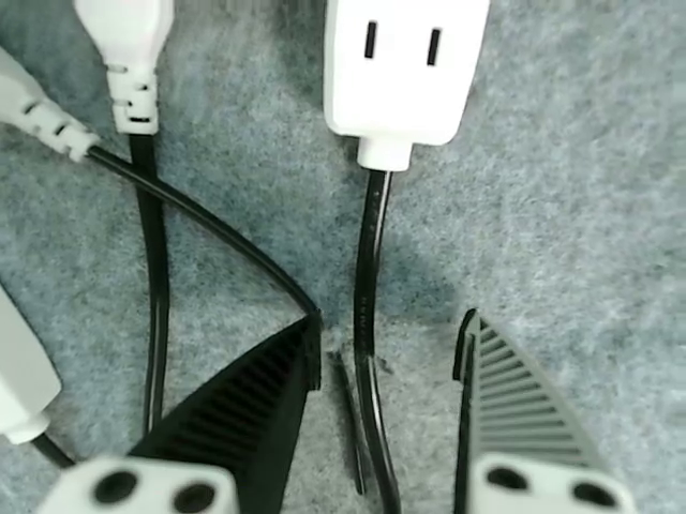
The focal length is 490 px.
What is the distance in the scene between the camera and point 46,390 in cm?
14.1

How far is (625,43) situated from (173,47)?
0.10m

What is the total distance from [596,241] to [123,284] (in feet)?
0.41

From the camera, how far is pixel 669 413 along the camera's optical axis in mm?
132

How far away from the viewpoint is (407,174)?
4.74 inches

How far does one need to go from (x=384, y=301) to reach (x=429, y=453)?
0.169ft

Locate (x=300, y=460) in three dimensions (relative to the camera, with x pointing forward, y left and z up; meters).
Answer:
(0.152, 0.010, -0.065)

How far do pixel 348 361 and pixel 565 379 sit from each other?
0.06 meters

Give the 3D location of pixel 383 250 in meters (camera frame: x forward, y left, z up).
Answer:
(0.127, -0.013, 0.000)

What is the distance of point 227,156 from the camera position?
12.3 centimetres

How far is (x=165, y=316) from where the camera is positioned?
0.14 m

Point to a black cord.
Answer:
(364, 257)

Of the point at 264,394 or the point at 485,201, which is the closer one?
the point at 264,394

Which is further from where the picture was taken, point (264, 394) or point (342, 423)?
point (342, 423)

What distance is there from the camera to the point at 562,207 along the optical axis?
11.9 centimetres

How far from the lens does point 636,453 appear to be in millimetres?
137

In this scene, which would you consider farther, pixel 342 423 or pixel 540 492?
pixel 342 423

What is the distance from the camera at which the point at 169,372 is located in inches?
5.69
